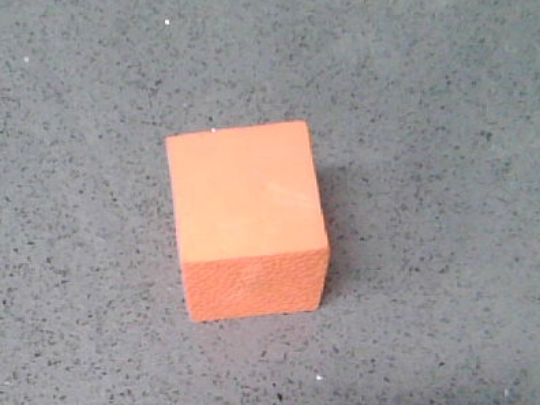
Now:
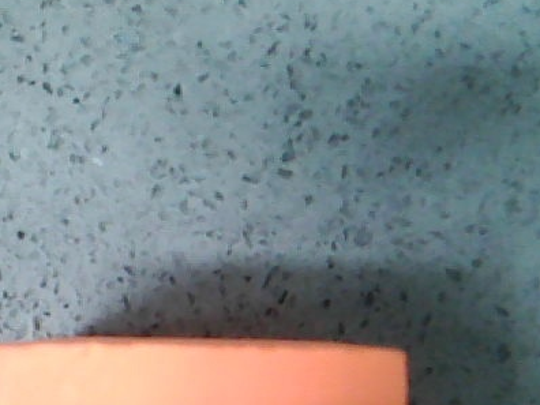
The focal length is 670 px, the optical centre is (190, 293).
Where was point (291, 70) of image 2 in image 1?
[258, 105]
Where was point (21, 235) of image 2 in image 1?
[148, 177]
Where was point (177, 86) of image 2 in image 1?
[210, 116]
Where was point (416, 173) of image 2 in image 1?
[319, 135]
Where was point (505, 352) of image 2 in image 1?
[371, 195]
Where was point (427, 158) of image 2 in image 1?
[323, 129]
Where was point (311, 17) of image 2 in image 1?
[264, 86]
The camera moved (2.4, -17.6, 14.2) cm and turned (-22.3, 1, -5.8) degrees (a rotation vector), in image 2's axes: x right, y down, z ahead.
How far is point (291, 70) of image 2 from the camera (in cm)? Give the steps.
Match in image 1: (258, 105)
Lens distortion: small
Without the rotation = (258, 105) rotated by (22.3, -1, 5.8) degrees = (297, -219)
Shift in y = -219 - 70 = -289 px
Pixels from centre = -219 - 293 = -512 px
Depth = (focal length · move down - pixels from centre · move ahead) / shift = (670 · (-17.6) - (-512) · 14.2) / (-289) = (-11792 - (-7270.4)) / (-289) = -4521.6 / (-289) = 15.6 cm
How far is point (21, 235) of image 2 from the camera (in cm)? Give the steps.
Match in image 1: (148, 177)
Lens distortion: small
Without the rotation = (148, 177) rotated by (22.3, -1, 5.8) degrees = (157, -133)
Shift in y = -133 - 235 = -368 px
Pixels from centre = -133 - 293 = -426 px
Depth = (focal length · move down - pixels from centre · move ahead) / shift = (670 · (-17.6) - (-426) · 14.2) / (-368) = (-11792 - (-6049.2)) / (-368) = -5742.8 / (-368) = 15.6 cm
